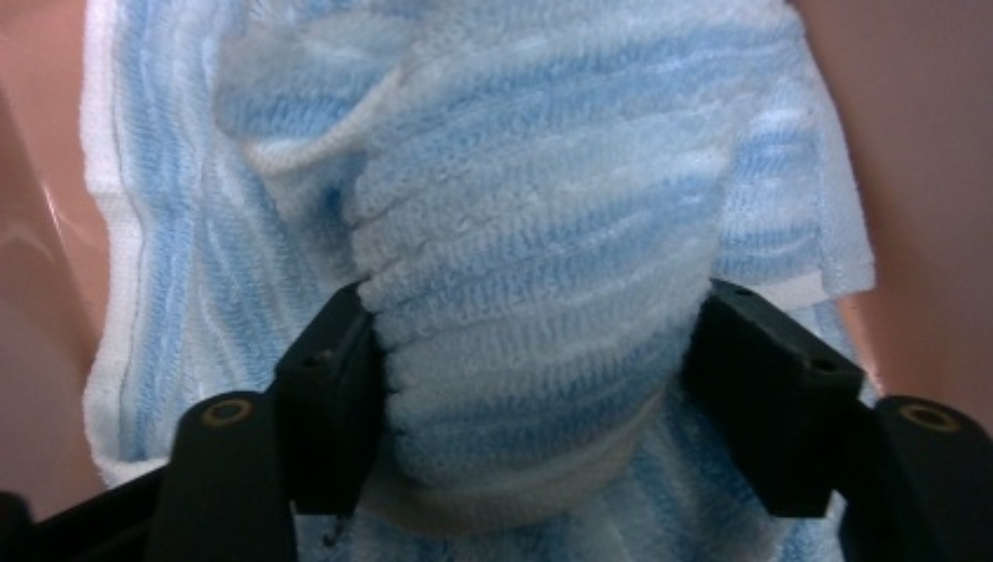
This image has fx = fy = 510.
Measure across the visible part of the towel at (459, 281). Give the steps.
Real size: about 14.9 cm
Opposite edges: (113, 281), (872, 281)
Size in pixels = 872 - 113 = 759 px
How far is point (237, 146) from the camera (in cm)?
9.4
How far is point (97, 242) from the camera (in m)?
0.125
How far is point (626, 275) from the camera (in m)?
0.078
